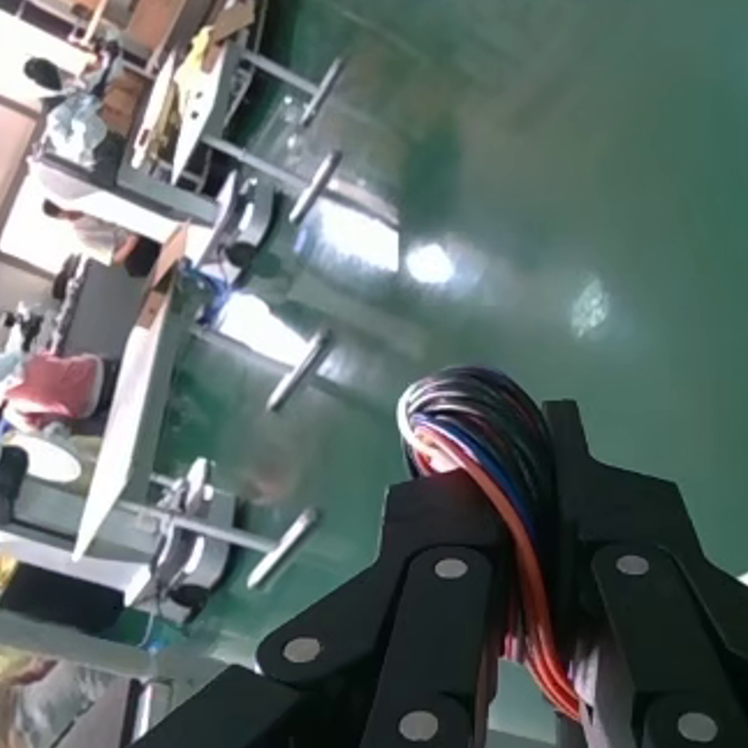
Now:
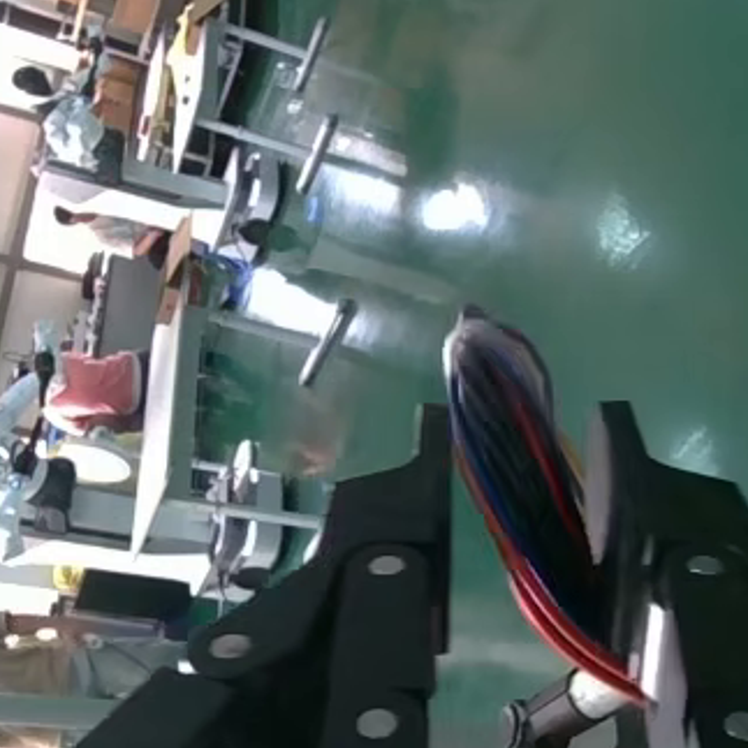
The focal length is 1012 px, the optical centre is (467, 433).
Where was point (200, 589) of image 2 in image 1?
[134, 600]
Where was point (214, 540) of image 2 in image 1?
[158, 551]
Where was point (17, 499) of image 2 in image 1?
out of view
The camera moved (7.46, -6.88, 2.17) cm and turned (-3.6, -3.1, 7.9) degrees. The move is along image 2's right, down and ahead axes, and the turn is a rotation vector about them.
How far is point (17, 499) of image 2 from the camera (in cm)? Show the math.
Match in image 1: out of view, so can't triangulate
Depth ≈ 413.8 cm
